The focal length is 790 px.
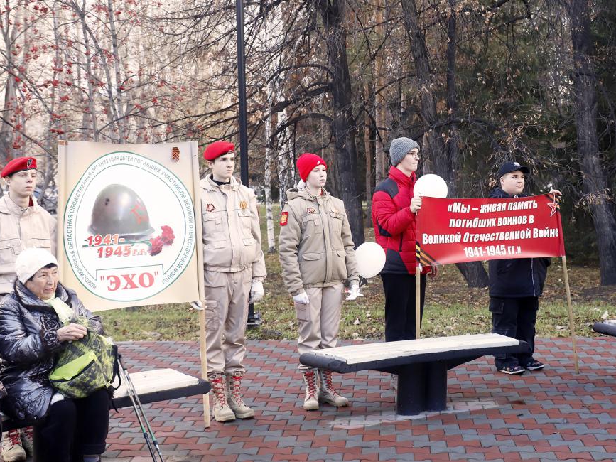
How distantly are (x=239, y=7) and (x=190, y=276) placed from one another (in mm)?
5174

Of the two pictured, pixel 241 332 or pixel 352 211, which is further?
pixel 352 211

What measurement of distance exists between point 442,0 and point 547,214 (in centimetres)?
694

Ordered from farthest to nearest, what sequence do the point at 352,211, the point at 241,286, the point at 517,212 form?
the point at 352,211, the point at 517,212, the point at 241,286

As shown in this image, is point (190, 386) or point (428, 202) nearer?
point (190, 386)

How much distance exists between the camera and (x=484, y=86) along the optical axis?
627 inches

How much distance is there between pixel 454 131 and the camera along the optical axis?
13681 mm

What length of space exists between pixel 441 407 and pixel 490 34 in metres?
9.91

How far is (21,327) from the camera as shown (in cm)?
454

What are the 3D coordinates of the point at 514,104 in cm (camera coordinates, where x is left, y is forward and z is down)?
(-401, 1530, -245)

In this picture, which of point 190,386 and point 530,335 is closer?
point 190,386

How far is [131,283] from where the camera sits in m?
5.64

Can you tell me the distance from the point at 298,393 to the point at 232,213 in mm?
1792

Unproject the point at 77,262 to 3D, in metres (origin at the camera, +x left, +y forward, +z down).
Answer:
(1.59, 5.44, 0.22)

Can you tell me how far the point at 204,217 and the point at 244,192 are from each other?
378 millimetres

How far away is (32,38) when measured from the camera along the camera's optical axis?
1315 cm

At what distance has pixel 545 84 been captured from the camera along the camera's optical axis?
14821 mm

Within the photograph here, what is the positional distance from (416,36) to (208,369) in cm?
865

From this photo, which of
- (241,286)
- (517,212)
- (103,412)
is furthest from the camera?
(517,212)

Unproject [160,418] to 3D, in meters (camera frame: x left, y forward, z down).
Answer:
(1.15, 6.16, 1.46)

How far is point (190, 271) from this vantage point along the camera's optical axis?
577cm

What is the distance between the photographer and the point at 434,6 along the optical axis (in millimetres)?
12969

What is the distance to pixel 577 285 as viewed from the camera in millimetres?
15973
